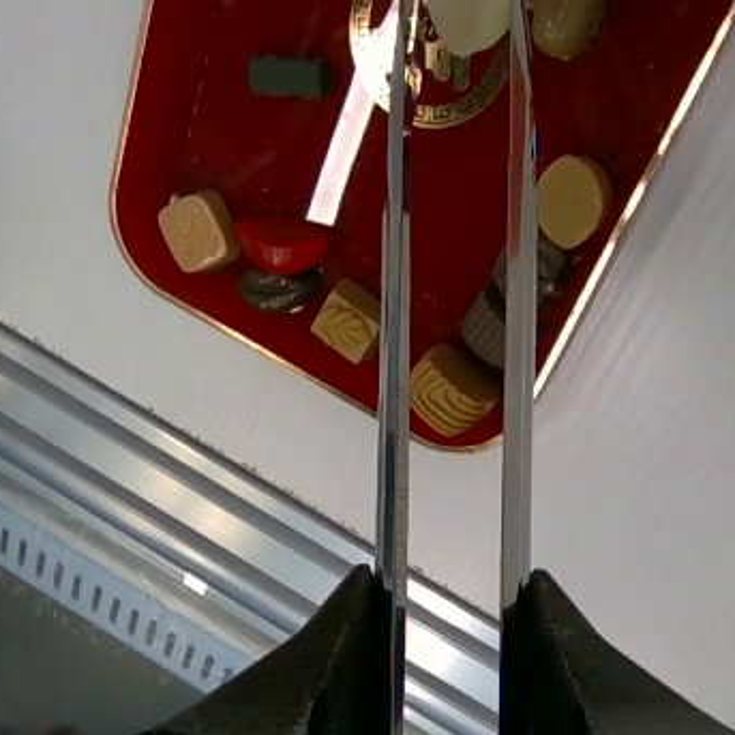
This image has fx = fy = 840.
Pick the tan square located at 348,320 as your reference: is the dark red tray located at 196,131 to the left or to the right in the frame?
left
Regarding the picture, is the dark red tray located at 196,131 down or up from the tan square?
up
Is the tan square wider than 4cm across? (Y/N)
N
